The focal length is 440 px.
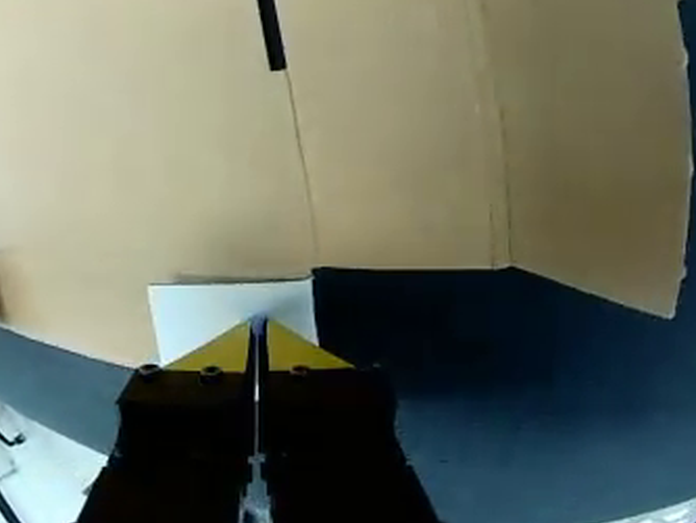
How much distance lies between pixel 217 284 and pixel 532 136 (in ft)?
0.270

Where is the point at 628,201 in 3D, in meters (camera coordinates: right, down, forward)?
(0.060, -0.009, 0.079)

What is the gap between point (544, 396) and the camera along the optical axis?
0.098 meters

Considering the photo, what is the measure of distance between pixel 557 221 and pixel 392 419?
0.165ft

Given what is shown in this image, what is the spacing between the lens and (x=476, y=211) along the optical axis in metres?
0.088

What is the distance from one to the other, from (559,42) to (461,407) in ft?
0.279

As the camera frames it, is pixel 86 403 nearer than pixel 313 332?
No

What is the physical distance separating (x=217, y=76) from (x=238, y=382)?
6.9 cm

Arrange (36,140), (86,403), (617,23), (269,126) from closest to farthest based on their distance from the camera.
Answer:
(617,23) → (269,126) → (36,140) → (86,403)

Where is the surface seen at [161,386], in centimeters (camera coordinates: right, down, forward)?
(-3.5, 2.6, 7.8)

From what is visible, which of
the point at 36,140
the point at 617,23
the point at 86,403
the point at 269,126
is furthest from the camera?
the point at 86,403

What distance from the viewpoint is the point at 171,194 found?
0.346 feet

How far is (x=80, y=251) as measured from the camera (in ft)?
0.402

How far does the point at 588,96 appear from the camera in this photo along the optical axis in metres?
0.074

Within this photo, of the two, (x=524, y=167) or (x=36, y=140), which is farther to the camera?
(x=36, y=140)

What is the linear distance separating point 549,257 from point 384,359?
0.045 metres

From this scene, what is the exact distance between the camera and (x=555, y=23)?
0.071 metres

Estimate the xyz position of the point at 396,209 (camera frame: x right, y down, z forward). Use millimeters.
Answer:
(10, -11, 91)

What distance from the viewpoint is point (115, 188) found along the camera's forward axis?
111 mm

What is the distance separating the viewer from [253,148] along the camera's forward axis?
0.096 m

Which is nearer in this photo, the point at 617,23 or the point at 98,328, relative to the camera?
the point at 617,23

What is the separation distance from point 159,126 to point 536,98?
0.293 ft

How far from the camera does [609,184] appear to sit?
0.259 feet
